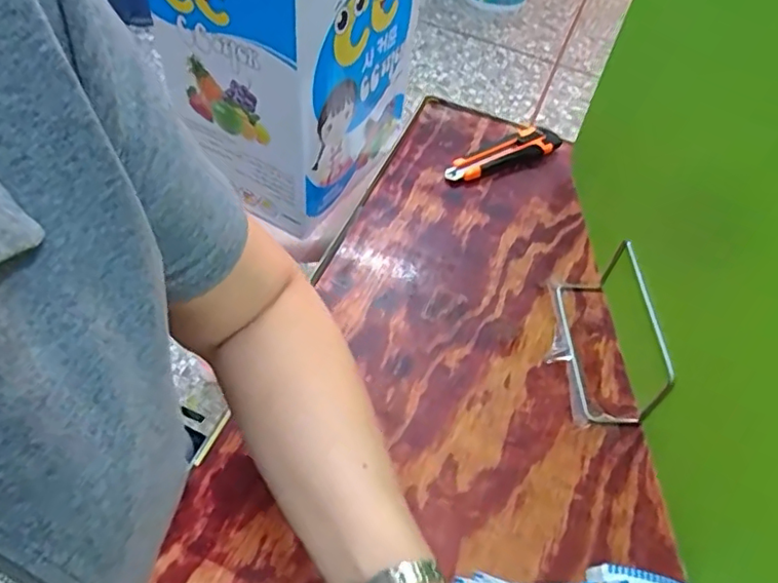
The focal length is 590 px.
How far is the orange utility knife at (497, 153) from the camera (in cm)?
71.3
